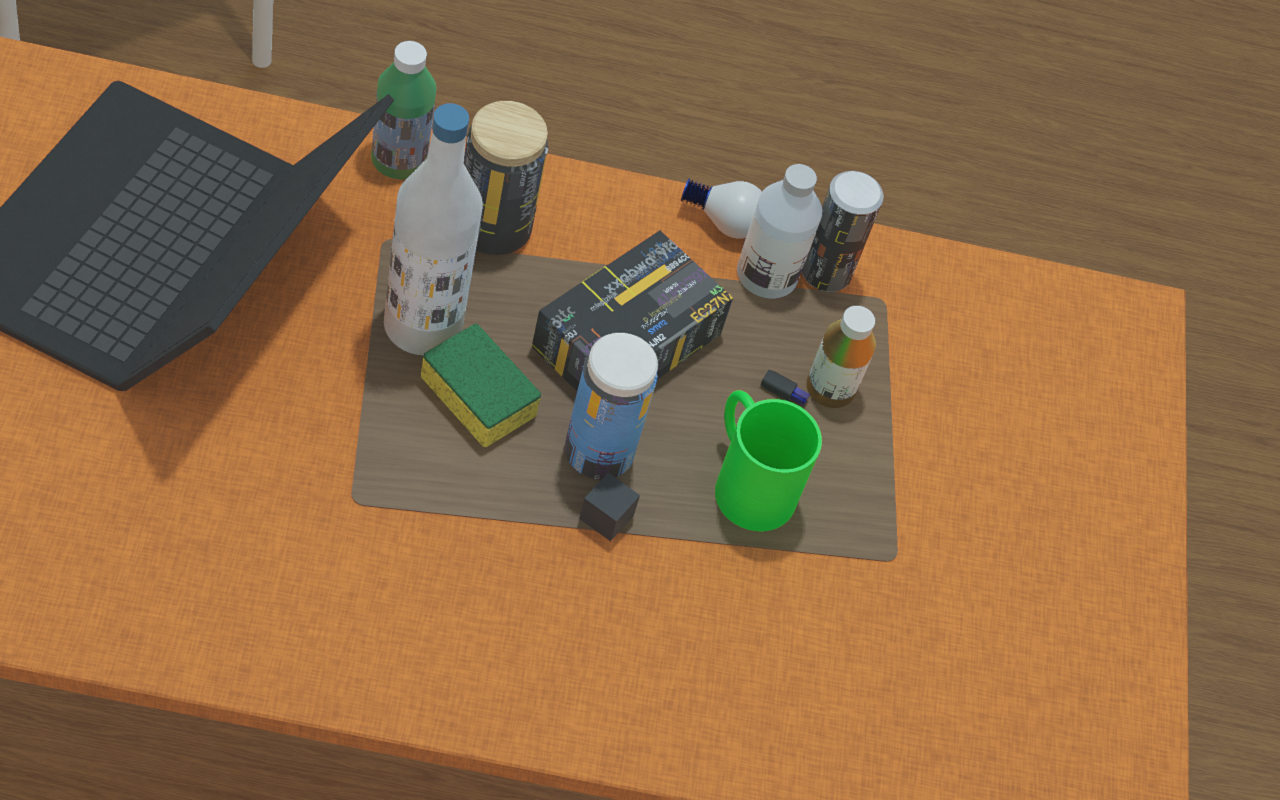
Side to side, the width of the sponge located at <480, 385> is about 7 cm.
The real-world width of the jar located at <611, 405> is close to 6 cm.
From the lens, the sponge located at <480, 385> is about 203 cm away.
